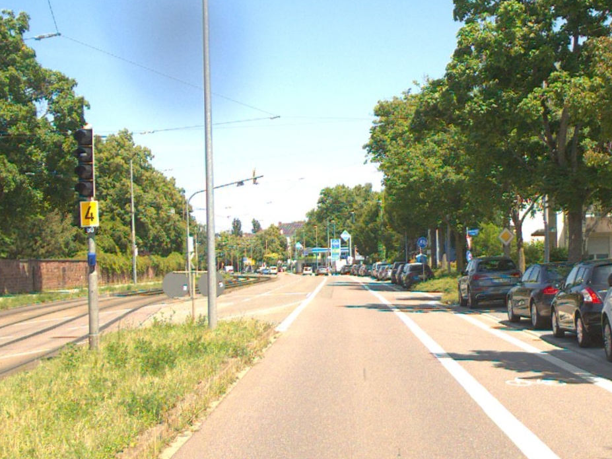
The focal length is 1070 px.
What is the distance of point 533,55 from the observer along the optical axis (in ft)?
101

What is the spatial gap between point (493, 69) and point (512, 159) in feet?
10.2

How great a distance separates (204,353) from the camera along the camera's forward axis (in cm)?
1498

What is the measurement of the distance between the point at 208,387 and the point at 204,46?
1020cm

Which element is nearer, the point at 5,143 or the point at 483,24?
the point at 483,24

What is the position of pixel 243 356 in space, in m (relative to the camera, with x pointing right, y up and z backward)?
(-0.92, -1.81, -15.93)

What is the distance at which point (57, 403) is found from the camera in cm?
982

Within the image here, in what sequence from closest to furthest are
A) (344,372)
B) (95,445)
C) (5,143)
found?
(95,445) < (344,372) < (5,143)

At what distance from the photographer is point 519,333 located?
73.8 ft

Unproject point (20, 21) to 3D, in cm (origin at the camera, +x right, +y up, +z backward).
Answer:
(-1612, 1120, -6181)

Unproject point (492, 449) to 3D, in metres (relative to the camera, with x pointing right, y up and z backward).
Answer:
(1.50, -1.69, -8.49)

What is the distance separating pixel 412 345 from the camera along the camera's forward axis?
19467mm

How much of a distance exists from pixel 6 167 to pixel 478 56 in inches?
1336

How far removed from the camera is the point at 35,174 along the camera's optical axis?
6119 cm

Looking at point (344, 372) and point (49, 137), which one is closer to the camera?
point (344, 372)

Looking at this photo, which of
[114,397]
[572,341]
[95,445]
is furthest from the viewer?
[572,341]

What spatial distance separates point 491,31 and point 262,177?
26920 mm

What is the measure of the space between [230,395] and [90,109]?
5327 centimetres

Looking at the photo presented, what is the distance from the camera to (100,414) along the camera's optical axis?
927 centimetres

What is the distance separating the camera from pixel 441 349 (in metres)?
18.6

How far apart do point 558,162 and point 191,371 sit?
23.2m

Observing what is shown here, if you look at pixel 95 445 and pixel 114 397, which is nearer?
pixel 95 445

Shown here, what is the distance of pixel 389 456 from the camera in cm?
831
